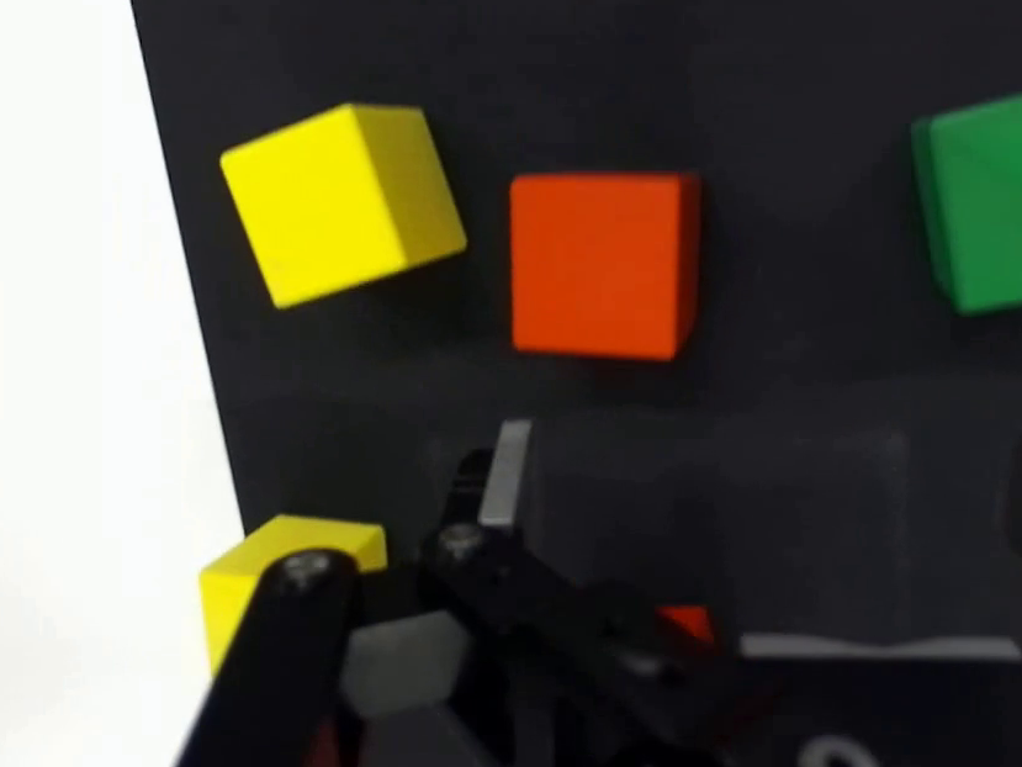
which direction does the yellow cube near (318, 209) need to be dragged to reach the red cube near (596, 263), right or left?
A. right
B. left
A
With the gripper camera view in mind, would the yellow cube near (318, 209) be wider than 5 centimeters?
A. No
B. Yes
B
